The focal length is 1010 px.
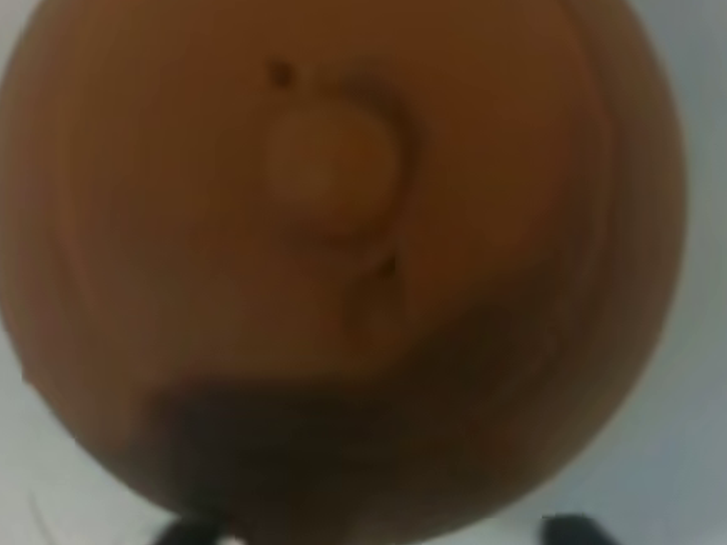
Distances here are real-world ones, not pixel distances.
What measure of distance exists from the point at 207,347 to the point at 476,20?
0.201 feet

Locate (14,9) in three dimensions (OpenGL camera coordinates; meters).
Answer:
(-0.057, 0.043, -0.168)

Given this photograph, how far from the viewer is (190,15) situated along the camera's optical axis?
5.67 inches

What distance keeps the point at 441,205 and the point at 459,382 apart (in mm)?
26

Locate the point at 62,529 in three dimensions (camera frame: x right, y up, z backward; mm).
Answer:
(-51, -43, -171)

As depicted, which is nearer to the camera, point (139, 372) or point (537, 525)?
point (139, 372)

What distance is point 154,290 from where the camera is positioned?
0.14 meters

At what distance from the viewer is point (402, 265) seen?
144 mm

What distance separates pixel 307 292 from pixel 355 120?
0.084ft

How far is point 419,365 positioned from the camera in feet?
0.47

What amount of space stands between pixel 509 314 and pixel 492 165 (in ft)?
0.07

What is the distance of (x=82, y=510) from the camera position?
17.1 centimetres

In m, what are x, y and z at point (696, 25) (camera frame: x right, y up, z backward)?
(0.055, 0.041, -0.172)

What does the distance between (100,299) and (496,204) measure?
5.8 centimetres

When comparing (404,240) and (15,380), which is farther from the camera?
(15,380)

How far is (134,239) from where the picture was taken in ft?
0.46

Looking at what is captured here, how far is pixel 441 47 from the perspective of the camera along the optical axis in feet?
0.49

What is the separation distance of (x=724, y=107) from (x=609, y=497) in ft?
0.22

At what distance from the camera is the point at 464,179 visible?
0.484 feet

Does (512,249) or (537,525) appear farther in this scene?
(537,525)

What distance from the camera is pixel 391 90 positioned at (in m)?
0.15
